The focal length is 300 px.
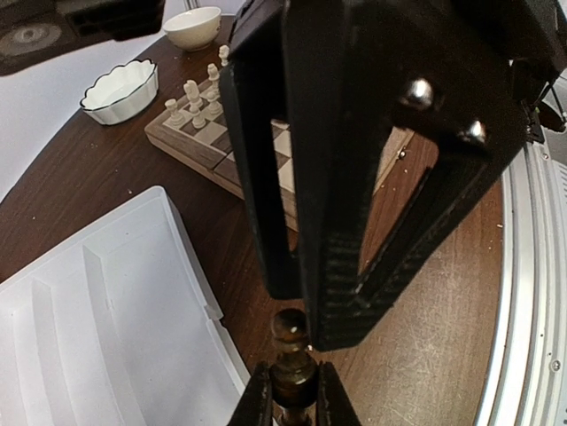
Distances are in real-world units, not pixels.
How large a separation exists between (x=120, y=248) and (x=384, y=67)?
0.313 meters

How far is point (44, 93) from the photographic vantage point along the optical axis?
38.9 cm

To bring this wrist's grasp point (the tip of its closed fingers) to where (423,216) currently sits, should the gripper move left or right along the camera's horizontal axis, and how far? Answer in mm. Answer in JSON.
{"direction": "right", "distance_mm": 32}

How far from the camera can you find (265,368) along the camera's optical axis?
0.284ft

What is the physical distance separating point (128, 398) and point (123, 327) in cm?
6.6

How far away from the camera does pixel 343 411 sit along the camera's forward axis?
0.064 m

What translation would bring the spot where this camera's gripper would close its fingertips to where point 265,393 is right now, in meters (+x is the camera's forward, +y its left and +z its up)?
(-0.021, 0.008, 0.006)

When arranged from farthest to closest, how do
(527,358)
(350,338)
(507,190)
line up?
(507,190)
(527,358)
(350,338)

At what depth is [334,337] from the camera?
0.070 m

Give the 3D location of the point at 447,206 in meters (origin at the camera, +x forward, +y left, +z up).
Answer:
(0.065, -0.038, 0.004)

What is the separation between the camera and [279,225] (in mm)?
94

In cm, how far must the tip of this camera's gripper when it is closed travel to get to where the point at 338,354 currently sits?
14.0

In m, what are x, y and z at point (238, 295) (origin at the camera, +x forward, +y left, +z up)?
(0.250, 0.046, -0.064)

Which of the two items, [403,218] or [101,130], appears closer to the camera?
[403,218]

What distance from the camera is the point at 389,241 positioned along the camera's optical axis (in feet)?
0.244

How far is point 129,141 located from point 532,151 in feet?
1.854

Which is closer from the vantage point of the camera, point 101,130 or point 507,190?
point 507,190

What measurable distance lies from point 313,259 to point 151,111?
44.5cm

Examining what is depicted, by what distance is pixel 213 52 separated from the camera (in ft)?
1.596

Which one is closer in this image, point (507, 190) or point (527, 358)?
point (527, 358)

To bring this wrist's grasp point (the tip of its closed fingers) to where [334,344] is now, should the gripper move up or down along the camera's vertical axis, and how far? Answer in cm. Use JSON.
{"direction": "up", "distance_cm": 2.1}

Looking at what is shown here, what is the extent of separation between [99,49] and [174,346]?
60.6 centimetres

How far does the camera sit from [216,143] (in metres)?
0.312

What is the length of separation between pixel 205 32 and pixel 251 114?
509mm

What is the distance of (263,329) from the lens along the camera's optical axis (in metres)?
0.233

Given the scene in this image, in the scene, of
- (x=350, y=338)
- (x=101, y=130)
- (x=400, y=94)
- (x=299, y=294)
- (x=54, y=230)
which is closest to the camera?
(x=400, y=94)

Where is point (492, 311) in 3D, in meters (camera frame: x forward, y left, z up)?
(0.220, -0.181, -0.081)
